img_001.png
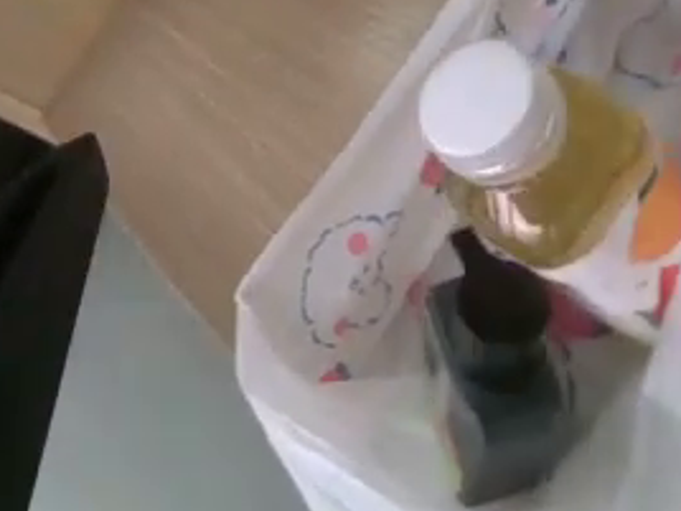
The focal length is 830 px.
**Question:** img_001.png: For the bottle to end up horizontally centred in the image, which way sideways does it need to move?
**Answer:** Left.

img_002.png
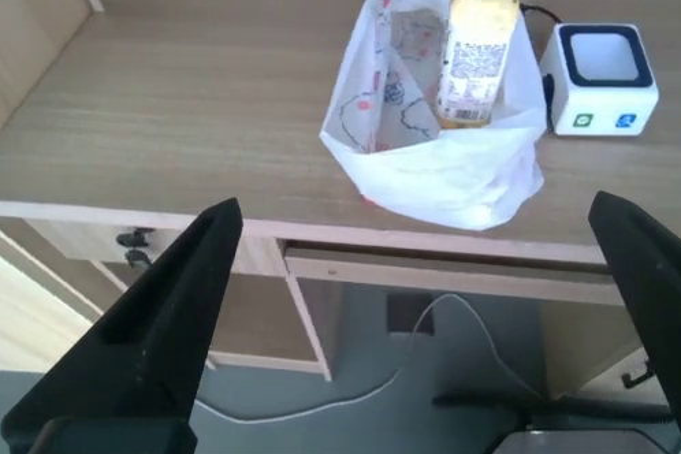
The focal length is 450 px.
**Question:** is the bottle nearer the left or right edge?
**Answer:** Right.

